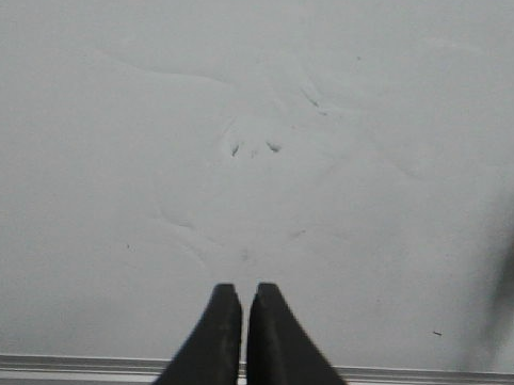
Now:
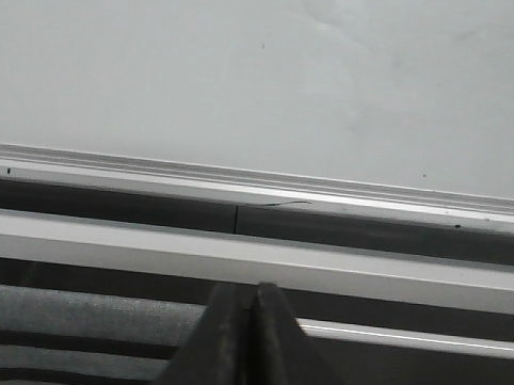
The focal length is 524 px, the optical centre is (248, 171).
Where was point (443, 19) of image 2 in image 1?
[276, 221]
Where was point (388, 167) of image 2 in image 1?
hidden
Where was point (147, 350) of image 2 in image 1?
out of view
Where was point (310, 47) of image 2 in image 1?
[171, 246]
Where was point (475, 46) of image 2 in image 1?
[305, 240]
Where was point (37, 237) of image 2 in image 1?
out of view
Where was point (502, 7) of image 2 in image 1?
[321, 211]
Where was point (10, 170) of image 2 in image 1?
out of view
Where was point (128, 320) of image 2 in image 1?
out of view
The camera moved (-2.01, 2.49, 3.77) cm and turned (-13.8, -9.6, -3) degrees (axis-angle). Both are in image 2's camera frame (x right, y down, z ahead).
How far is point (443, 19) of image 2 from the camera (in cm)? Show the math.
In image 1: (276, 221)
Lens distortion: small
Without the rotation = (276, 221) rotated by (13.8, 9.6, 3) degrees = (367, 97)
Disparity in y = 97 - 19 = 78 px
Pixels from centre = 97 - 171 = -74 px
Depth = (focal length * move down - pixels from centre * move ahead) / disparity = (524 * 2.49 - (-74) * 3.77) / 78 = (1304.76 - (-278.98)) / 78 = 1583.74 / 78 = 20.3 cm
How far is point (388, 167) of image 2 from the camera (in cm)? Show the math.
In image 1: hidden, so can't triangulate
Depth ≈ 24.8 cm
